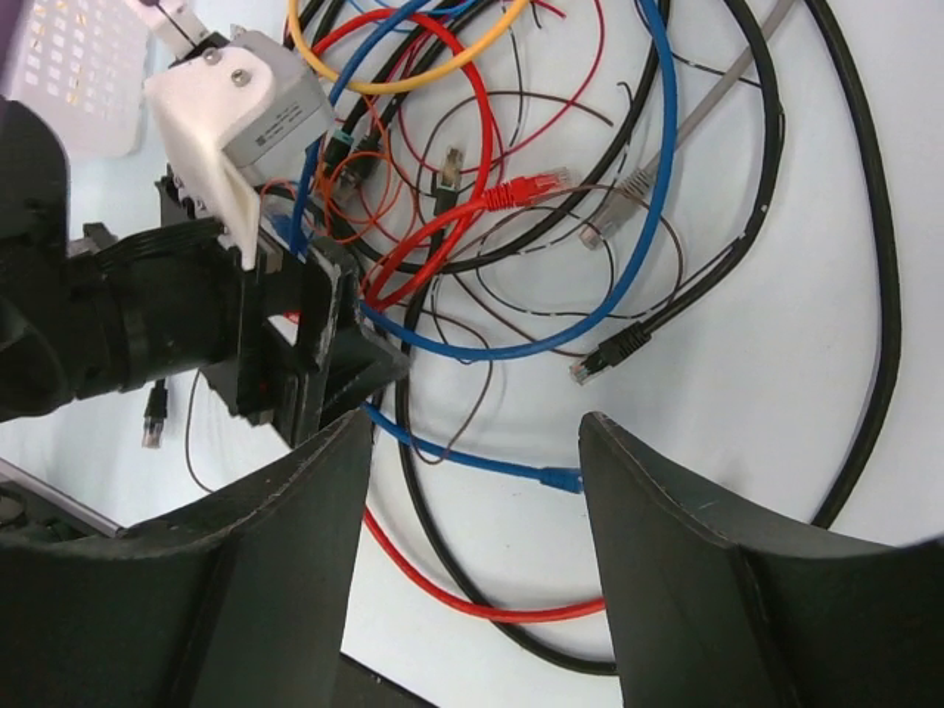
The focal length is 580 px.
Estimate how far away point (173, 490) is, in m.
0.421
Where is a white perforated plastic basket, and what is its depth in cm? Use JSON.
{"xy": [80, 59], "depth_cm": 37.4}
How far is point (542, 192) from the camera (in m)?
0.290
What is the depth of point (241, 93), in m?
0.184
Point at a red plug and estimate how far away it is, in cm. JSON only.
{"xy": [519, 192], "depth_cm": 29.1}
